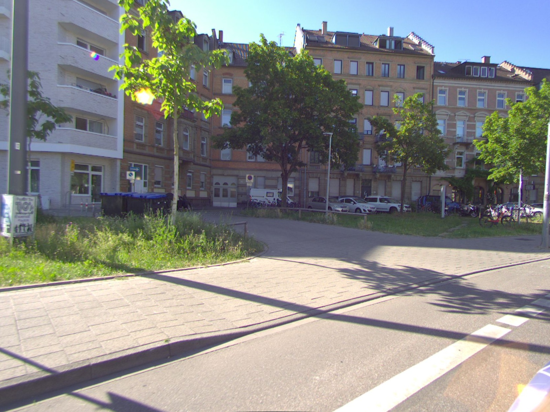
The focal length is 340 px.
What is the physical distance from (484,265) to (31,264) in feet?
32.1

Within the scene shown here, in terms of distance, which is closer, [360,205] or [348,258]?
[348,258]

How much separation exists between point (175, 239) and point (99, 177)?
2313cm

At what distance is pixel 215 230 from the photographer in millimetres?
8782

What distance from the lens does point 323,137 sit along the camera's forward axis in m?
22.5

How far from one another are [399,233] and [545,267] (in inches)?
218

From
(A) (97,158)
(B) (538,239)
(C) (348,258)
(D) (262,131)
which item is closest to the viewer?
(C) (348,258)

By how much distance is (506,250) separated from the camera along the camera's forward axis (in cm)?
1074

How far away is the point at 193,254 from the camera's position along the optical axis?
7694 millimetres

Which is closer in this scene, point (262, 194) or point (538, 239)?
point (538, 239)

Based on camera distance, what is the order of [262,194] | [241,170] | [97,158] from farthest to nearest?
[241,170], [262,194], [97,158]

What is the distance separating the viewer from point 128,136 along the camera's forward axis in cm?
2747

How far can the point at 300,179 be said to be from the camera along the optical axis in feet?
131

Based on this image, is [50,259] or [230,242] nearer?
[50,259]

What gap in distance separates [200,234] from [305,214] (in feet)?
53.6

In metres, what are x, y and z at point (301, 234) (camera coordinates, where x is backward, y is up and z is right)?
(-12.76, -1.01, 0.98)

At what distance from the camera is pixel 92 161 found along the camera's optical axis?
25.9 m

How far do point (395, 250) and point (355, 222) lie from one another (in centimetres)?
757

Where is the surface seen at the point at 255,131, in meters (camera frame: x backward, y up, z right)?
(-23.45, 4.93, -1.35)

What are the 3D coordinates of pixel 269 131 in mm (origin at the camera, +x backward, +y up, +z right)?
(-20376, 4282, -321)

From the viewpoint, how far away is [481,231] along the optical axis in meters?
14.9

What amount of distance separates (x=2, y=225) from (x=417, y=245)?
11.1 metres

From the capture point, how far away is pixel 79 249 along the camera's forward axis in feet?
25.2
